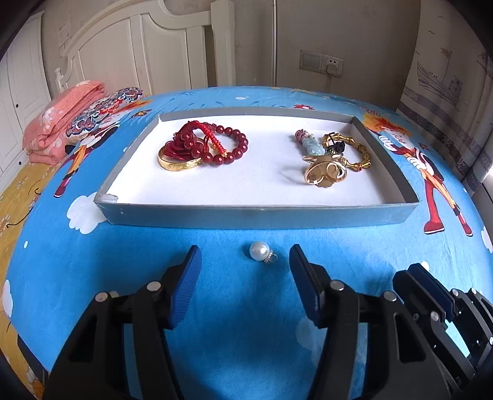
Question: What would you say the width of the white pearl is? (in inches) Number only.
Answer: 0.5

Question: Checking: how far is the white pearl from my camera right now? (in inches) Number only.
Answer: 4.9

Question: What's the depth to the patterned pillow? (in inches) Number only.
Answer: 18.7

